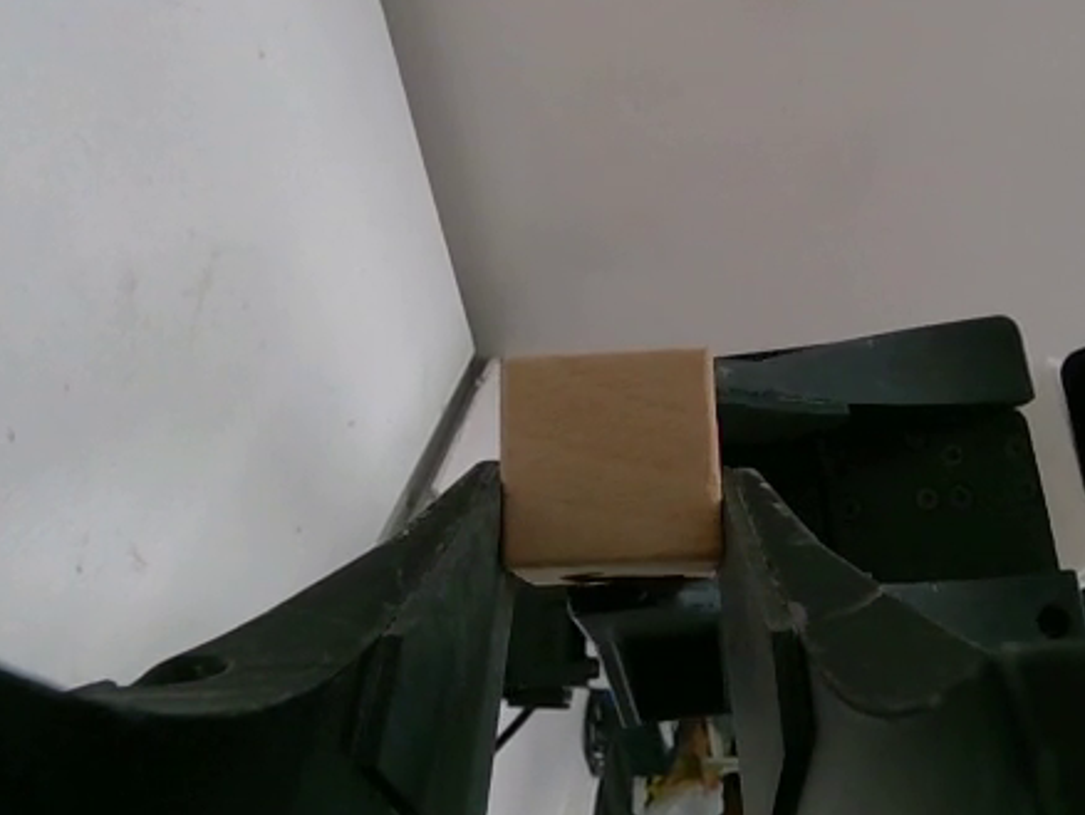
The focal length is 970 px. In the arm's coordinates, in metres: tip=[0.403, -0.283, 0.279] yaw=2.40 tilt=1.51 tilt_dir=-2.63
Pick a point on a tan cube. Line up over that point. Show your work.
Tan cube: pixel (608, 439)
Where the gripper would land: left of the picture
Gap right in the picture ~ -0.018 m (as if seen from straight overhead; perspective puts the point's pixel right of the landing spot)
Gap up in the picture ~ 0.001 m
Picture right, in the arm's axes = (cos(yaw), sin(yaw)) = (cos(2.40), sin(2.40)) = (-0.737, 0.675)
Picture up, in the arm's axes = (-sin(yaw), cos(yaw)) = (-0.675, -0.737)
Move = gap right * picture right + gap up * picture up = -0.018 * (-0.737, 0.675) + 0.001 * (-0.675, -0.737) = (0.013, -0.013) m
Target = tip + move = (0.403, -0.283) + (0.013, -0.013) = (0.416, -0.296) m
Length of the move = sqrt(0.013**2 + (-0.013)**2) = 0.018 m
Lined up before the move (within 0.02 m)? 0.018 < 0.02, so yes
